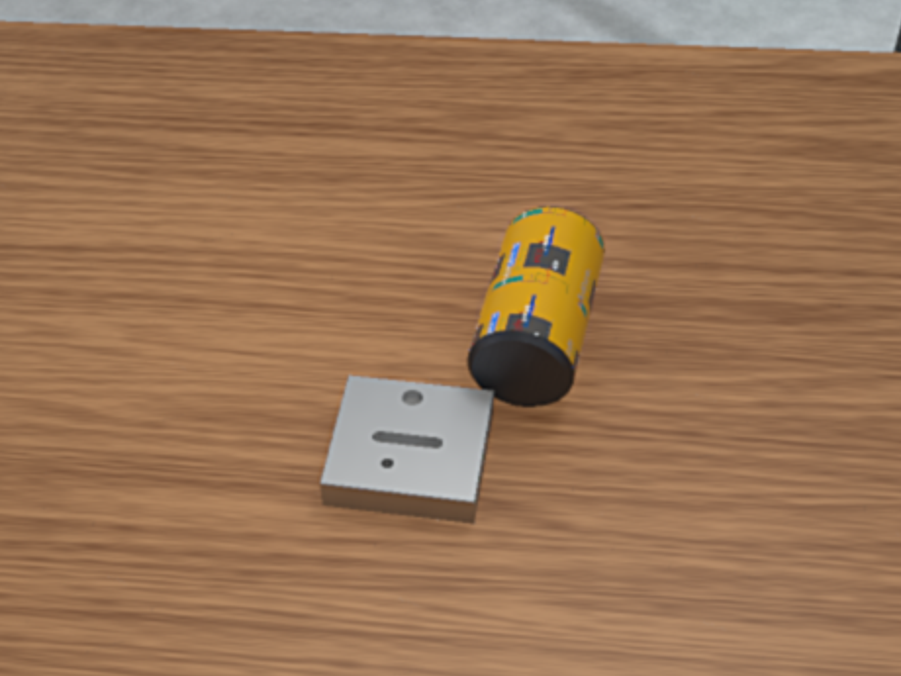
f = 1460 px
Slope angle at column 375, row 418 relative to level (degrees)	0 deg
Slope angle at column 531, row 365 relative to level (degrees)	90 deg
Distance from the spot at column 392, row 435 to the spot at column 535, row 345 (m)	0.10 metres
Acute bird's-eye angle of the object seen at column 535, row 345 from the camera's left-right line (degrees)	77 deg
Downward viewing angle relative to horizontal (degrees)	46 deg
